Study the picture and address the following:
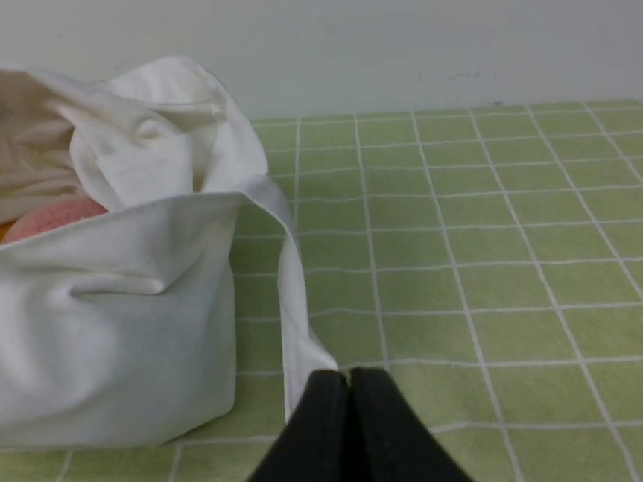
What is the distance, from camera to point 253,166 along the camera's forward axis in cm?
31.4

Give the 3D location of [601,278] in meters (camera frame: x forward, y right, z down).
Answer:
(0.403, 0.165, 0.022)

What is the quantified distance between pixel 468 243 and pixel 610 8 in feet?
0.861

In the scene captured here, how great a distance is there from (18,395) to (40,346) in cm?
1.9

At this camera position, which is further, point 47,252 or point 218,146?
point 218,146

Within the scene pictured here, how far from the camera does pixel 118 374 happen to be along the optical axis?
0.248 metres

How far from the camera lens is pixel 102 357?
0.244 metres

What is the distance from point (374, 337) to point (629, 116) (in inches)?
14.26

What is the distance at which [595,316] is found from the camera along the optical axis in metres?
0.377

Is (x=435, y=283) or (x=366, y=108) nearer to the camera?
(x=435, y=283)

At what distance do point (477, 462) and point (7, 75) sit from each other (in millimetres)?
286

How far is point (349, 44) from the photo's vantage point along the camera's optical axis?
1.805 ft

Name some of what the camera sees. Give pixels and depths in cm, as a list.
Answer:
- bag (59, 322): 24.3 cm

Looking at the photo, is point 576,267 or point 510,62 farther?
point 510,62

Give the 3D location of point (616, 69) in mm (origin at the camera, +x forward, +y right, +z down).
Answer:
(584, 253, -147)

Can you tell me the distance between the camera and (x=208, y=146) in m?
0.344

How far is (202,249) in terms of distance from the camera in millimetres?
276

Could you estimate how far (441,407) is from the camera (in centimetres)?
32.2
